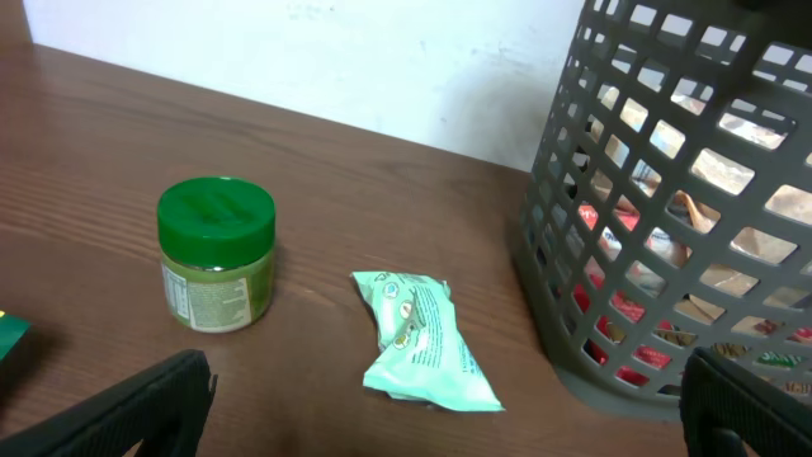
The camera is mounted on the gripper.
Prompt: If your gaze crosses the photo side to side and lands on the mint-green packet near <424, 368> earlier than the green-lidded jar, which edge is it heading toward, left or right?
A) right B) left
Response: B

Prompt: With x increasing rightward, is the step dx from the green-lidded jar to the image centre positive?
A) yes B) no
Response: A

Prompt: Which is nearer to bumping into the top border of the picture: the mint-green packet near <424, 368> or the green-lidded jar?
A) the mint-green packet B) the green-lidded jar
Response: B

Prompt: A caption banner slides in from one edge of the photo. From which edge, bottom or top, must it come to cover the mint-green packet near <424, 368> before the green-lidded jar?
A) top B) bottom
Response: B

